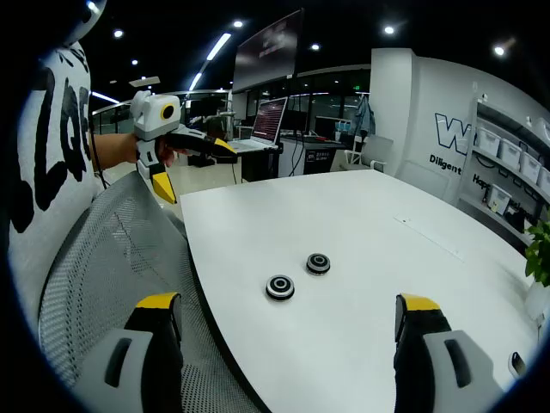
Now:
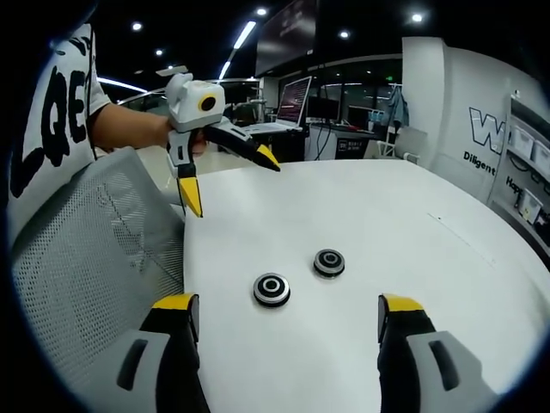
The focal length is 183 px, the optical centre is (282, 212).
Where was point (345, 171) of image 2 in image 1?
[319, 184]
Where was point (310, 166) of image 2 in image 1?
[288, 181]
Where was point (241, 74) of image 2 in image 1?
[211, 85]
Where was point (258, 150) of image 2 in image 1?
moved
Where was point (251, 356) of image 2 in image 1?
[275, 340]
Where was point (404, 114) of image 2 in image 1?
[370, 124]
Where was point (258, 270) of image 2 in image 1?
[263, 273]
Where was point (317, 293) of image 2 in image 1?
[313, 287]
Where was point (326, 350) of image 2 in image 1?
[330, 326]
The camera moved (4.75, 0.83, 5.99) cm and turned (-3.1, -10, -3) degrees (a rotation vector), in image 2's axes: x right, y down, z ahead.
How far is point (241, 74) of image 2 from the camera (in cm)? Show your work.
In image 1: (211, 85)
Lens distortion: too large to triangulate
Estimated depth: about 409.4 cm
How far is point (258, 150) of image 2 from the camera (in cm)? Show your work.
In image 1: it moved, so can't triangulate
Estimated depth: about 26.2 cm
